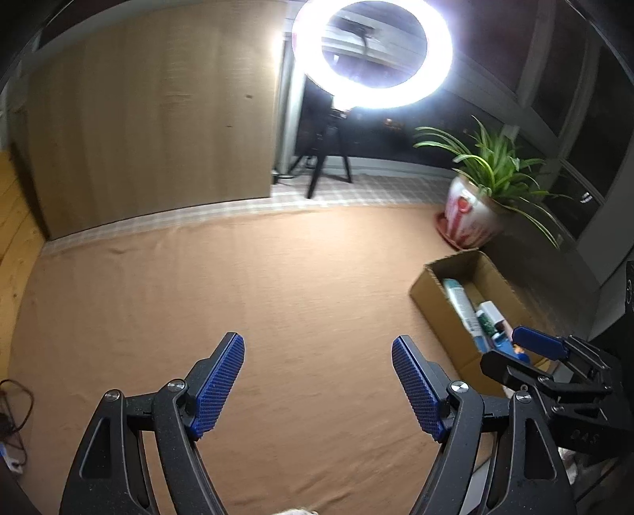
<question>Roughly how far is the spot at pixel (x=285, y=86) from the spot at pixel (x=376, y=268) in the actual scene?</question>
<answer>Around 408 mm, point to point.</answer>
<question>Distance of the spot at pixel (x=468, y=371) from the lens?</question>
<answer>It's about 265 mm away.</answer>
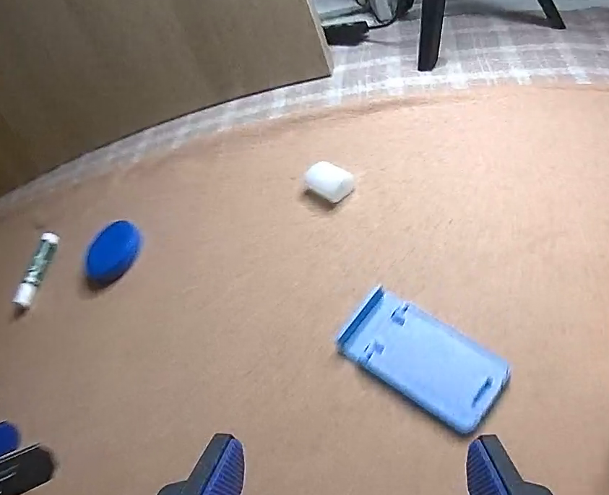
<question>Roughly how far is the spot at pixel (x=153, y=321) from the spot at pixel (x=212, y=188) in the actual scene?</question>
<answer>Around 107 mm, point to point.</answer>
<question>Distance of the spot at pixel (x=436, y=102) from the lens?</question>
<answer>It's about 295 mm away.</answer>
